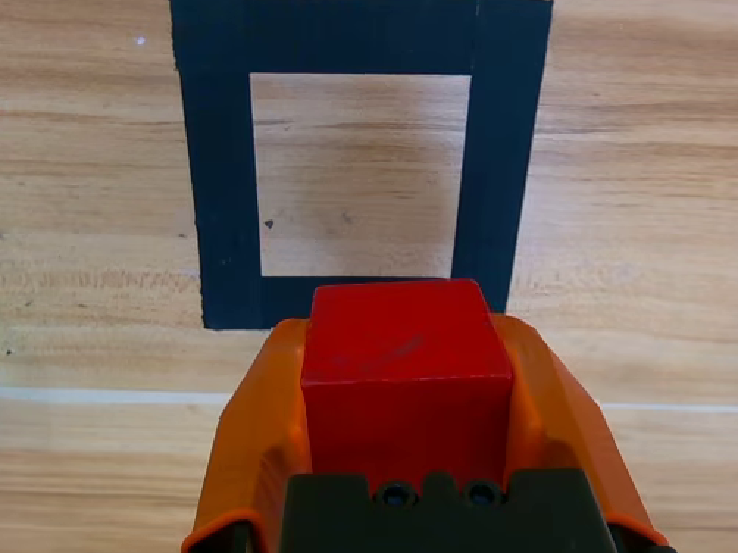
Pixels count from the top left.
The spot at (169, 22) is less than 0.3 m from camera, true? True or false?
True
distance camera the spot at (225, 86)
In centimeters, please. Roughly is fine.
17 cm
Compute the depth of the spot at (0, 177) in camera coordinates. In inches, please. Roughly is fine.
7 in
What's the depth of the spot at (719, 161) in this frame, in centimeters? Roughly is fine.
17 cm
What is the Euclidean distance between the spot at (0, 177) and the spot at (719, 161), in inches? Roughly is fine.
9 in
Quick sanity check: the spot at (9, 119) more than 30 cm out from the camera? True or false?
False
